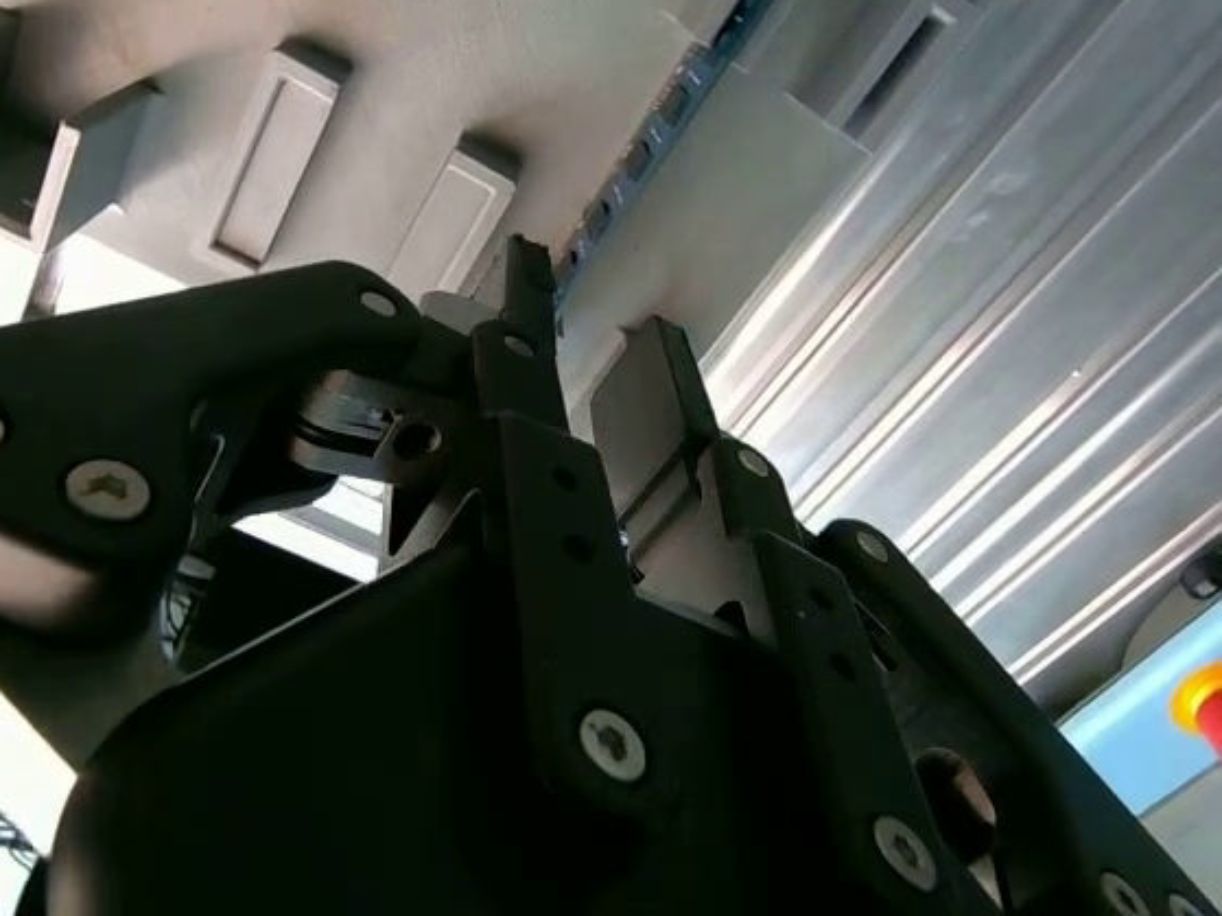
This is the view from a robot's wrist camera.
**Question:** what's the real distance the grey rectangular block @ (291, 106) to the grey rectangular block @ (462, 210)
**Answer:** The Euclidean distance from the grey rectangular block @ (291, 106) to the grey rectangular block @ (462, 210) measures 0.047 m.

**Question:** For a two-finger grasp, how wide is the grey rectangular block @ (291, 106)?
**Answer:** The grey rectangular block @ (291, 106) is roughly 0.018 m across.

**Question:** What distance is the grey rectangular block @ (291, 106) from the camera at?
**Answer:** The camera sees the grey rectangular block @ (291, 106) at a depth of 0.204 m.

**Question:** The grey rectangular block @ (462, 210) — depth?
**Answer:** From the lens, the grey rectangular block @ (462, 210) is about 0.217 m away.

